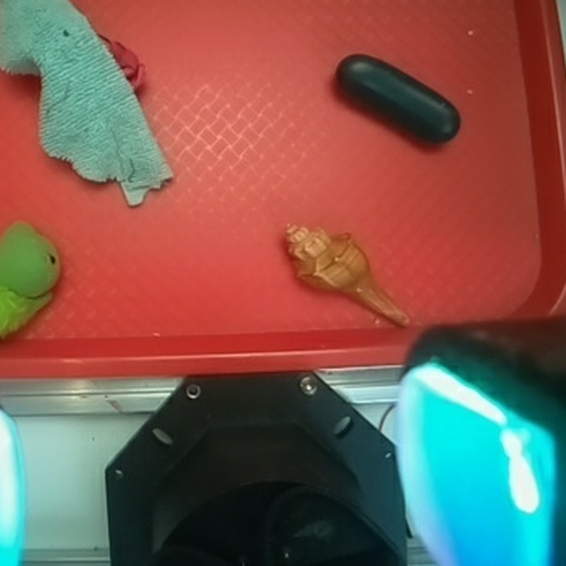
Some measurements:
1. gripper aperture needed for the capsule at (x=398, y=99)? Tell me briefly.
Maybe 28 millimeters.
2. Camera distance of the toy at (x=2, y=285)? Tell me briefly.
265 millimeters, roughly.
3. what is distance of the capsule at (x=398, y=99) to the camera
Tell me briefly.
The depth is 282 millimeters.
4. How far away does the cloth at (x=67, y=99) sit from the point where this was shot? Tell me briefly.
It's about 256 millimeters away.
